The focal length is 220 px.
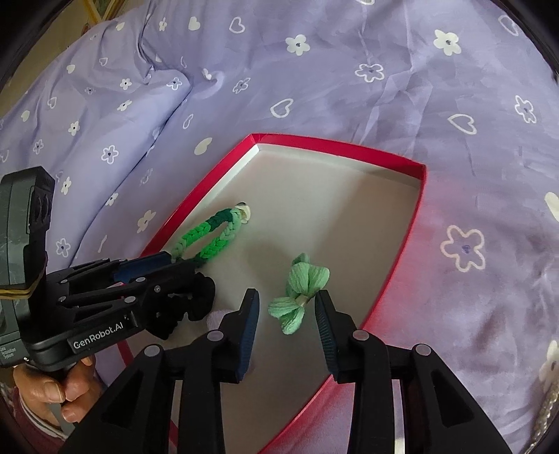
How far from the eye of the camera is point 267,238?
18.9 cm

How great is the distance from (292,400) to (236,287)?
9.9 cm

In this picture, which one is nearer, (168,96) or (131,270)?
(131,270)

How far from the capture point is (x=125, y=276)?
0.14 meters

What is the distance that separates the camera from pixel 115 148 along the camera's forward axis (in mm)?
353

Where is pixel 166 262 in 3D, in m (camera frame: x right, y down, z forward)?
(-0.109, 0.021, 0.180)

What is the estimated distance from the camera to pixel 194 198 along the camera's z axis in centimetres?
22.8

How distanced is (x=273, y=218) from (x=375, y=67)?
0.26m

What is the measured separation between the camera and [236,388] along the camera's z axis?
0.13 meters

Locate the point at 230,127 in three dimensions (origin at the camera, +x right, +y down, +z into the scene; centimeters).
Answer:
(-8.5, -18.1, 30.7)

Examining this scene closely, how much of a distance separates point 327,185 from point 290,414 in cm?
19.3

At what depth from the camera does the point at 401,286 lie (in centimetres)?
12.8

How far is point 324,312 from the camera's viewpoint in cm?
9.8

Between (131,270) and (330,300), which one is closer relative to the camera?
(330,300)

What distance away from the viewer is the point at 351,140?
21.4cm

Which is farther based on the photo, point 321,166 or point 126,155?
point 126,155

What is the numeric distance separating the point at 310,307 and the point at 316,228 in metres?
0.07
